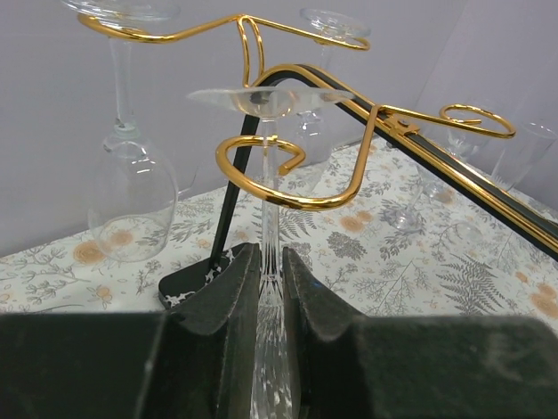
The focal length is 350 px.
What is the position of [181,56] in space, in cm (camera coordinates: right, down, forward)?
(-11.9, -18.7, 42.4)

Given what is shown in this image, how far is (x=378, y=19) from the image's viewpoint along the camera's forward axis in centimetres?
66.6

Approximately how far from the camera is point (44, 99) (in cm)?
34.3

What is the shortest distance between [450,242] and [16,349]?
66.0cm

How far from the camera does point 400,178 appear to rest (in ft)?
2.465

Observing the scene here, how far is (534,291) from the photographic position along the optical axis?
55.2 centimetres

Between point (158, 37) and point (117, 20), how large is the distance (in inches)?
1.03

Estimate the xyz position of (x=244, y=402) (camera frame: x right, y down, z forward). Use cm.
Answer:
(-0.8, 4.4, 7.9)

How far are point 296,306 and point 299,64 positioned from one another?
21.0cm

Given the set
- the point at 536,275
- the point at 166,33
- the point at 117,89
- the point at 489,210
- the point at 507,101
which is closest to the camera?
the point at 489,210

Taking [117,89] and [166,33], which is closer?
[117,89]

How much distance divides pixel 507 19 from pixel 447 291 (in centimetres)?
70.0

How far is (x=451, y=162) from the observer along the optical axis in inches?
7.45

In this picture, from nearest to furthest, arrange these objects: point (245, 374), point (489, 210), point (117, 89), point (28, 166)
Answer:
1. point (245, 374)
2. point (489, 210)
3. point (117, 89)
4. point (28, 166)

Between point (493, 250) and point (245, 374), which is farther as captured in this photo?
point (493, 250)

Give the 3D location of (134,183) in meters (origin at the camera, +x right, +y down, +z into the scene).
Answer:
(-0.115, -0.021, 0.276)

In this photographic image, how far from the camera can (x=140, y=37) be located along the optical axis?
7.67 inches

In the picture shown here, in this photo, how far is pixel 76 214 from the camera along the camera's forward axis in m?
0.437

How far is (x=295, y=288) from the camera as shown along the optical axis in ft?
0.312

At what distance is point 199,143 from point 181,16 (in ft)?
0.578

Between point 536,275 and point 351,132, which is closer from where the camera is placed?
point 536,275

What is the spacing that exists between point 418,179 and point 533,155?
0.242m

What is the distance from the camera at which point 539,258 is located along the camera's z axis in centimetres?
62.8
